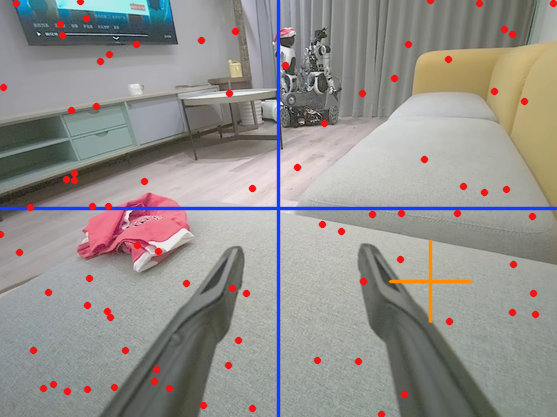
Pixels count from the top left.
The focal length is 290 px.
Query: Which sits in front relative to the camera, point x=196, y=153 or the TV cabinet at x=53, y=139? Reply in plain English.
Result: It's the TV cabinet at x=53, y=139.
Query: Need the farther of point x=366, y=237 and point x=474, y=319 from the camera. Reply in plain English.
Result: It would be point x=366, y=237.
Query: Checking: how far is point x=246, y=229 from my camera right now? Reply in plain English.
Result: That's 50.3 centimetres.
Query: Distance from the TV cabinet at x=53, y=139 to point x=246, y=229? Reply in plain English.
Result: I'd say 198.1 centimetres.
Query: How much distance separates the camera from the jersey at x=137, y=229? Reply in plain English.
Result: 45.3 centimetres.
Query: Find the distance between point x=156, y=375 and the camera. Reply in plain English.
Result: 5.9 centimetres, roughly.
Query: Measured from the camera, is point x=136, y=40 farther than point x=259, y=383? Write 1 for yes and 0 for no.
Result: 1
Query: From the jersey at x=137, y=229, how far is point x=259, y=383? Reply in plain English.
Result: My estimate is 31.8 centimetres.
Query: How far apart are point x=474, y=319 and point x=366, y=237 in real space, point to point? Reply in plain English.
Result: Roughly 20.5 centimetres in a straight line.
